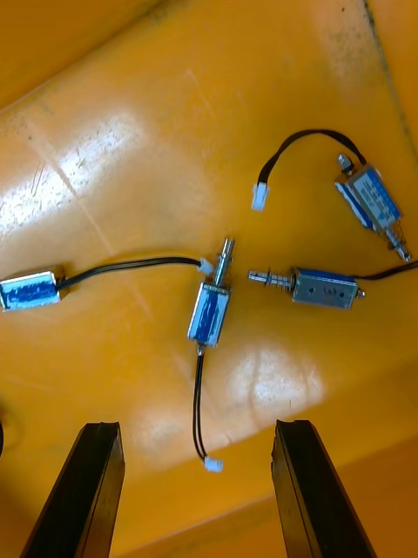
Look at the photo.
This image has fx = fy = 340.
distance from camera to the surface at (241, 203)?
16.7 centimetres
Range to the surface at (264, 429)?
20.7 centimetres
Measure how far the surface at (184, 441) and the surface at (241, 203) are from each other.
14.7 centimetres
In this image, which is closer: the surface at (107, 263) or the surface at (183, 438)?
the surface at (107, 263)
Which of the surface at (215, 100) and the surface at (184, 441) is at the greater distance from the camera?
the surface at (184, 441)
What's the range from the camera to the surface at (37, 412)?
20.3 centimetres
